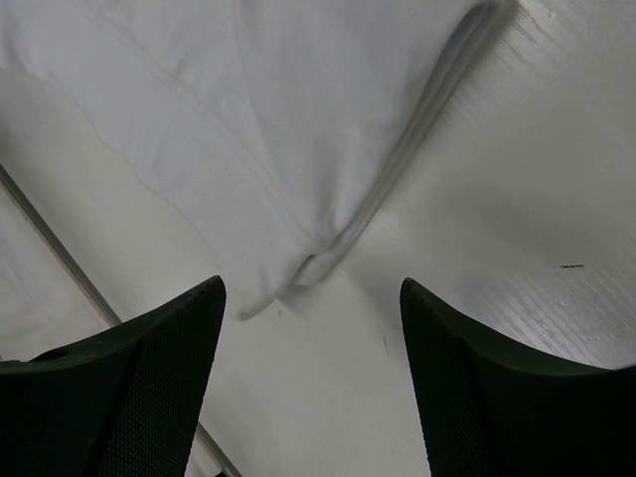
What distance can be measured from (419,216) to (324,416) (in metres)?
0.160

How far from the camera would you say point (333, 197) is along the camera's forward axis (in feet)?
0.610

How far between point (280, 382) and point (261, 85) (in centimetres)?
19.1

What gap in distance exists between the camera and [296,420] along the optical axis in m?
0.274

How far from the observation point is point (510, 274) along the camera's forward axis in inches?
6.19

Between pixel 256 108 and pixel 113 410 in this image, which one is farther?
pixel 256 108

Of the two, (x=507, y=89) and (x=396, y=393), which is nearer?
(x=507, y=89)

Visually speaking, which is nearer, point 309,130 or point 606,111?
point 606,111

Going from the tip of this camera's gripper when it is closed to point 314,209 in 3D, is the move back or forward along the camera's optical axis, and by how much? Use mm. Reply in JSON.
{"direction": "forward", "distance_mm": 43}

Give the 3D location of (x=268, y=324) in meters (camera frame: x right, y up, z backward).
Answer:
(-0.038, -0.058, -0.254)

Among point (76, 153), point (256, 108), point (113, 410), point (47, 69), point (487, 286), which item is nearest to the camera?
point (113, 410)

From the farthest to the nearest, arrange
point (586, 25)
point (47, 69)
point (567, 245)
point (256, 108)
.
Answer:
point (47, 69)
point (256, 108)
point (567, 245)
point (586, 25)

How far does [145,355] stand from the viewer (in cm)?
8.4

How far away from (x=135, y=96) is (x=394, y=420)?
25.2cm

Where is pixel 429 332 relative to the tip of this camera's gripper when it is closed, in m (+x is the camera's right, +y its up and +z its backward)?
(0.033, -0.007, 0.045)

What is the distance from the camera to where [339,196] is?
0.184 m

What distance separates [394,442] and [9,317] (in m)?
0.644

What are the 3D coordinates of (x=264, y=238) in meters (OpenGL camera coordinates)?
(-0.035, -0.001, -0.222)

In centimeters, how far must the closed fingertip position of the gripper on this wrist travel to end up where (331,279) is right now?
6.2

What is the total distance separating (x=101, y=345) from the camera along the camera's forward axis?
8.2 centimetres

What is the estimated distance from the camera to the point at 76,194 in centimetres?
34.1

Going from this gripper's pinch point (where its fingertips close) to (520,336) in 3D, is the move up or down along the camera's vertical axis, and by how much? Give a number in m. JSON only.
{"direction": "down", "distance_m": 0.023}

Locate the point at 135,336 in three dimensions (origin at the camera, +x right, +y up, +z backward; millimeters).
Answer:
(-43, -23, -88)

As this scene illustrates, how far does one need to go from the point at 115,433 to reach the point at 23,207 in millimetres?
451

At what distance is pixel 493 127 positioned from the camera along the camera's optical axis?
0.142m

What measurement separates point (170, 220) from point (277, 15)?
16.0 cm

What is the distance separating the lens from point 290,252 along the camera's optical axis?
0.688 ft
